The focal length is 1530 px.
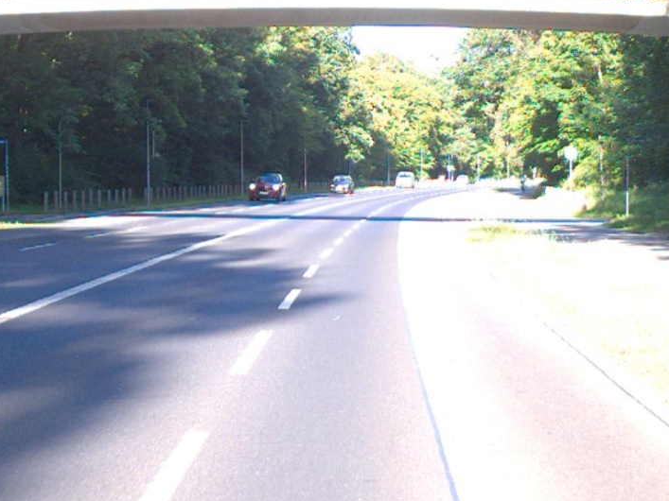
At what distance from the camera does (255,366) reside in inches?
499

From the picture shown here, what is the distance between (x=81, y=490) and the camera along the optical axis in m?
7.63

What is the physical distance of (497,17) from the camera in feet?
130

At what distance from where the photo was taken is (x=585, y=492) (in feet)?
25.2

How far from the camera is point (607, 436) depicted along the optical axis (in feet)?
30.4

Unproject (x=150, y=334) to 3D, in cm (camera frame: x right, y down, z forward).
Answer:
(-178, 78, 1498)

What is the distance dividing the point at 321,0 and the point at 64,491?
31761 mm

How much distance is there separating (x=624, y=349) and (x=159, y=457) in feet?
21.6

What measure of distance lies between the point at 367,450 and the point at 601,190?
63.2 metres

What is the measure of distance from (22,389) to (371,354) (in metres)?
3.56

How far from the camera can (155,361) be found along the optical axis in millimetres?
12818

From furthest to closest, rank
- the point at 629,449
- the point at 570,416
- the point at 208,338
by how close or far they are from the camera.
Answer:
1. the point at 208,338
2. the point at 570,416
3. the point at 629,449

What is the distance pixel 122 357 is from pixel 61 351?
76cm

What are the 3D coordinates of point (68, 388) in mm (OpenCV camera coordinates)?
(-1936, 952, 11270)

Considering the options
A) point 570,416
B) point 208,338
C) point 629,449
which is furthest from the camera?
point 208,338

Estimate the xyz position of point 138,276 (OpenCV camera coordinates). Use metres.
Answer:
(-2.96, 0.37, 23.26)

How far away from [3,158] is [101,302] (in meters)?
58.0

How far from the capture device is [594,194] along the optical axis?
224ft

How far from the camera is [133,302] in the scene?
1869cm

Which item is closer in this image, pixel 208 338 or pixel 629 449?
pixel 629 449

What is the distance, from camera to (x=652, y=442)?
9137 millimetres

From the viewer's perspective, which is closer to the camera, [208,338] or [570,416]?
[570,416]
